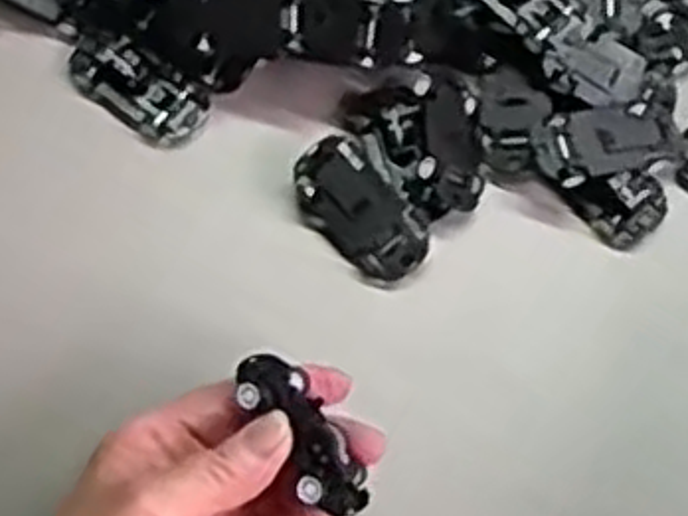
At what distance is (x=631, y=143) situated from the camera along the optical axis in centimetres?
51.8

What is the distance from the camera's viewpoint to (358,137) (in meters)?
0.533

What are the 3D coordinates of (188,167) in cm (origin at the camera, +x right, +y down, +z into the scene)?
(-6.5, -3.8, 53.2)

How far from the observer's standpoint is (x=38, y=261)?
52.2 centimetres

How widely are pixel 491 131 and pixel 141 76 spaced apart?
151mm

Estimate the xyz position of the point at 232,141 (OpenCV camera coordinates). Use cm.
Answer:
(-4.7, -5.0, 53.6)

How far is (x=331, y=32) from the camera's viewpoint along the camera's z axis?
1.688 ft

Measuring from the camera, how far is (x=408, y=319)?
505 mm

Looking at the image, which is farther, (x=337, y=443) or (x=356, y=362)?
(x=356, y=362)

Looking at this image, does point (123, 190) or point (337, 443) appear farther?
point (123, 190)

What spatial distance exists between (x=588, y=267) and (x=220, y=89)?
17.2 cm

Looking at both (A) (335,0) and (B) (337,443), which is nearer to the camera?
(B) (337,443)

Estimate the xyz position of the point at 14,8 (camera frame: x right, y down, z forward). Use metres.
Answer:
(-0.144, -0.109, 0.552)

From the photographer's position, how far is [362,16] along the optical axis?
515 millimetres

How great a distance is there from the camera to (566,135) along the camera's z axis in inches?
20.29

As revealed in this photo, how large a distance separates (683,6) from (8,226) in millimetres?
308

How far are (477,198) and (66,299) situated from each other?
175 mm

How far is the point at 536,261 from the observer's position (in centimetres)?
51.6

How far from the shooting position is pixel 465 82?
54.2 centimetres

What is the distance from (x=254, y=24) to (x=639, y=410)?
8.70 inches

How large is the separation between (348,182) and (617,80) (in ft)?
0.404
